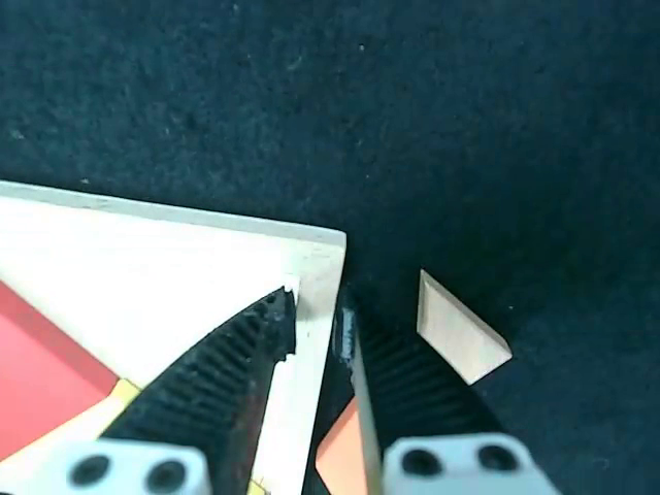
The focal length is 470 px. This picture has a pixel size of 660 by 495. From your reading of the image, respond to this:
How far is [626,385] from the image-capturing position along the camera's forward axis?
0.460 feet

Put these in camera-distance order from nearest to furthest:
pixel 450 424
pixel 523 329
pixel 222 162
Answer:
1. pixel 450 424
2. pixel 222 162
3. pixel 523 329

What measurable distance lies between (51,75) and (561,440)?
0.582ft

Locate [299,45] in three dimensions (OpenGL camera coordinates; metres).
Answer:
(-0.005, 0.041, -0.098)

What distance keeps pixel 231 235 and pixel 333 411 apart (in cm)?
7.1

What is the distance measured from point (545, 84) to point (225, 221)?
0.257 ft

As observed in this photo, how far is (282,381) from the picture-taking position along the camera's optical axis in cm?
13.7

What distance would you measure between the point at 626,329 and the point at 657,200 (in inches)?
1.54

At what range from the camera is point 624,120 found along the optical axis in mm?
103

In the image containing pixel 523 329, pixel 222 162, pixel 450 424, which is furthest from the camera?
pixel 523 329

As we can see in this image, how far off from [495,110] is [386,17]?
0.103 feet

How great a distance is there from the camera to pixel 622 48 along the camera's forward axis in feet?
0.317

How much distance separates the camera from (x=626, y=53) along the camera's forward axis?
3.82 inches

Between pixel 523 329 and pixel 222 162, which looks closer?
pixel 222 162

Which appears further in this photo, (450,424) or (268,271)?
(268,271)

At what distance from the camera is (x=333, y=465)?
14.8 centimetres

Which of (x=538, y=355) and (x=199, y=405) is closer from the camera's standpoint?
(x=199, y=405)

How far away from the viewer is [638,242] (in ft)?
0.386

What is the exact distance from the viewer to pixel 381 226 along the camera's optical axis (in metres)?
0.118

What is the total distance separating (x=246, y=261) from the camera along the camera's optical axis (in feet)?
0.384

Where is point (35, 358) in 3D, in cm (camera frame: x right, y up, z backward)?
(-7.8, -3.2, -12.7)

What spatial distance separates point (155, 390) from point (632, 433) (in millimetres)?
148

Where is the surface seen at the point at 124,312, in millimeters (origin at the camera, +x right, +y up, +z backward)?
(-54, -20, -127)
